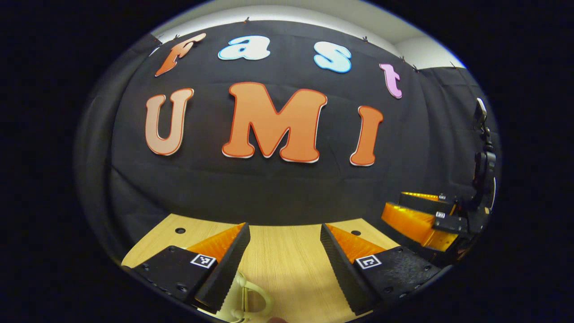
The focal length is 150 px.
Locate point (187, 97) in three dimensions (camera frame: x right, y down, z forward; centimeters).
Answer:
(-40.5, -30.9, 41.9)

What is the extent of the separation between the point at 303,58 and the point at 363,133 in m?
0.47

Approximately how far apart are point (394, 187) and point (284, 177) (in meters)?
0.61

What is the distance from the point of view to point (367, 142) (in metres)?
0.57

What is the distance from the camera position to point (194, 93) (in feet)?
1.39

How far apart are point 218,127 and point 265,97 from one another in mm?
216

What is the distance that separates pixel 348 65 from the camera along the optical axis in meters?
0.48

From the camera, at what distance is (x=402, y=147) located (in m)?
0.58

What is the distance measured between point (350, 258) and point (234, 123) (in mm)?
526

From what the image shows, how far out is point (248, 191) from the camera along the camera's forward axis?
57.5 cm

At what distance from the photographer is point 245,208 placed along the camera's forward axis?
1.923ft

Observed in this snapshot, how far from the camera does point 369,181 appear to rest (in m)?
0.63

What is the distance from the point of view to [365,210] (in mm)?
668

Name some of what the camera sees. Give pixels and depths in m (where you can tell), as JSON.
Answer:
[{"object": "black cloth wall", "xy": [269, 198], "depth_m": 0.594}, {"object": "wooden table", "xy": [287, 260]}]

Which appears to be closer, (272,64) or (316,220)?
(272,64)

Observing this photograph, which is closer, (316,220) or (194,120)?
(194,120)

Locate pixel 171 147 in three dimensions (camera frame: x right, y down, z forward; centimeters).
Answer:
(-48.4, -8.1, 45.3)
